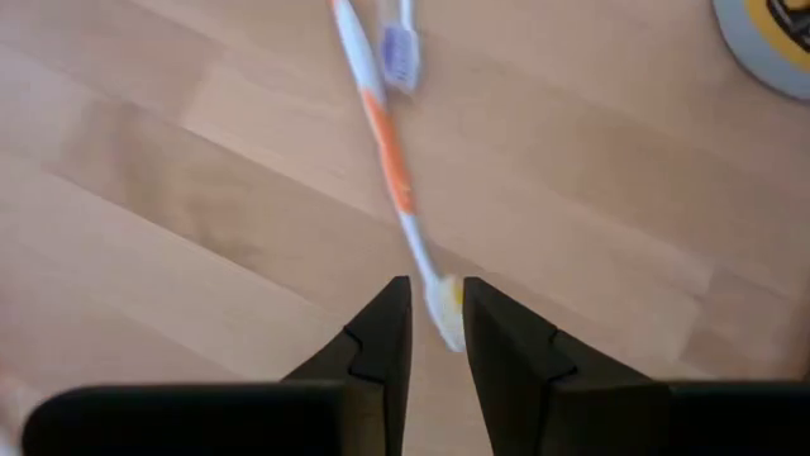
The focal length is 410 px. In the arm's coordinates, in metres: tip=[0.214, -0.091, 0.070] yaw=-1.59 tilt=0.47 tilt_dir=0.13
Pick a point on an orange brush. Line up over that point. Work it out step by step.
Orange brush: pixel (392, 171)
Where the gripper would land: (439, 284)
Offset right in the image ≈ -0.022 m
Offset up in the image ≈ 0.053 m
Image right, in the arm's axes = (cos(yaw), sin(yaw)) = (cos(-1.59), sin(-1.59)) = (-0.019, -1.000)
Image up, in the arm's axes = (-sin(yaw), cos(yaw)) = (1.000, -0.019)
Move = offset right × image right + offset up × image up = -0.022 × (-0.019, -1.000) + 0.053 × (1.000, -0.019) = (0.053, 0.021) m
Target = tip + move = (0.214, -0.091) + (0.053, 0.021) = (0.267, -0.070) m
Length of the move = √(0.053² + 0.021²) = 0.057 m
Already lined up (within 0.02 m)? 0.057 ≥ 0.02, so no
